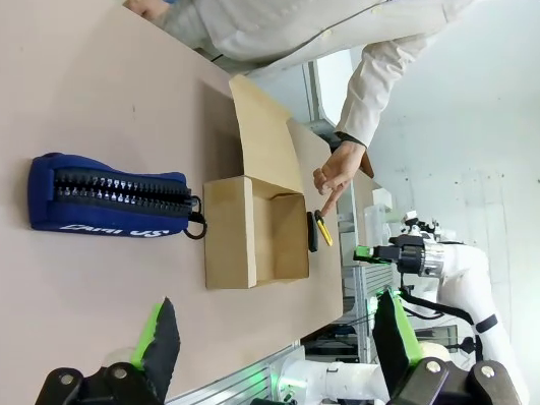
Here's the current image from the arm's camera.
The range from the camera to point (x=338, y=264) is 47.2 inches.
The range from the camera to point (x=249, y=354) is 26.9 inches.
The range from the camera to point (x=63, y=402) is 3.0 inches.
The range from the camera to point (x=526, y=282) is 105.5 inches.
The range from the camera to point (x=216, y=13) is 28.0 inches.
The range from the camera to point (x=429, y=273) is 32.5 inches.
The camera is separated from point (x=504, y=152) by 112.4 inches.
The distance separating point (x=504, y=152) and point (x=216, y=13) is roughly 122.4 inches.
